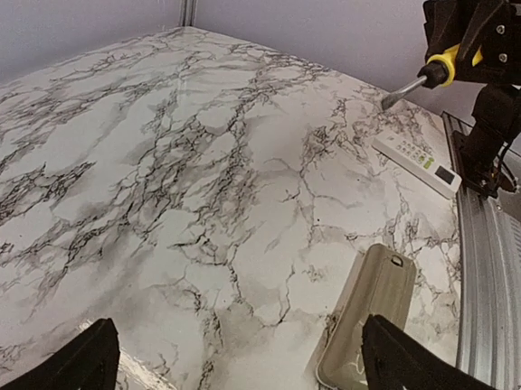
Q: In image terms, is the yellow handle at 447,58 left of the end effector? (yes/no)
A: no
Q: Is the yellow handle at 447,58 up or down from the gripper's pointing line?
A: up
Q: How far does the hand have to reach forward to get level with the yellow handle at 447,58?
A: 9.4cm
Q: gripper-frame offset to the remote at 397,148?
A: 21.5cm right / 2.7cm down / 29.8cm forward
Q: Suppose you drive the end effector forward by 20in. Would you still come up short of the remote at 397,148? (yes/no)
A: no
